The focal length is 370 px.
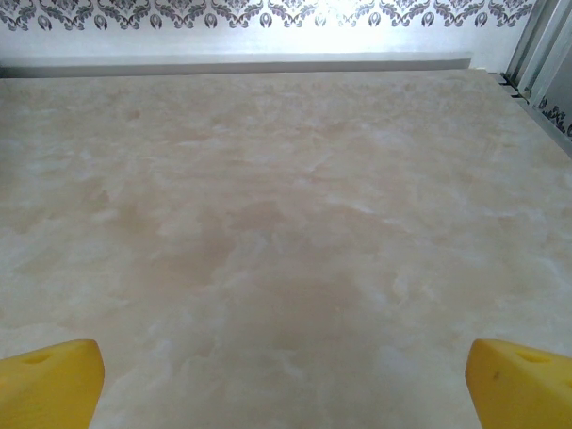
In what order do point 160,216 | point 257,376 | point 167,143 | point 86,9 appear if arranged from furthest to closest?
point 86,9 → point 167,143 → point 160,216 → point 257,376

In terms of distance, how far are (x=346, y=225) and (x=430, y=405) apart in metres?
0.116

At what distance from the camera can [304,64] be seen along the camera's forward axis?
0.436 meters

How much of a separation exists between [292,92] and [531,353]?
1.114 ft

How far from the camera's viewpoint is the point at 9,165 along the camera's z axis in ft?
0.946

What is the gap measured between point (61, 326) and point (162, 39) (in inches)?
13.13

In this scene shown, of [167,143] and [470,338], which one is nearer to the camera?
[470,338]

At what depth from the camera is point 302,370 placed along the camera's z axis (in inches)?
7.00

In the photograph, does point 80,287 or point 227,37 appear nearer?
point 80,287

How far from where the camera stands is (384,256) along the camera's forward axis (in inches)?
9.00

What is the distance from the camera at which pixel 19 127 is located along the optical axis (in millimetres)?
327

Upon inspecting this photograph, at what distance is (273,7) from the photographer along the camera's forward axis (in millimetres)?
392

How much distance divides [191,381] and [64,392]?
10.4 cm

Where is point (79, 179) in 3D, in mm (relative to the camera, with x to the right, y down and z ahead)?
(-156, -26, 277)

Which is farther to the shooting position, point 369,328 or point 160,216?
point 160,216

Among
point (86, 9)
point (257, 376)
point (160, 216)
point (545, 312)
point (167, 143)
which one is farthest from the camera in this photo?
point (86, 9)

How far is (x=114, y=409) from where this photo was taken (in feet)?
0.538

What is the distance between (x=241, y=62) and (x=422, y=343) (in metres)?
0.365

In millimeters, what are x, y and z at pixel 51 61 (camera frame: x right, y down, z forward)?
(-266, -173, 417)

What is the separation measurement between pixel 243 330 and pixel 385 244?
104 millimetres

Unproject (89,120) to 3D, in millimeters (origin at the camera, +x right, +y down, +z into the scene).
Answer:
(-180, -86, 337)

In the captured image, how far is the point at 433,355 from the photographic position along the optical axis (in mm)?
184

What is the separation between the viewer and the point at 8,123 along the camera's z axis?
333 mm
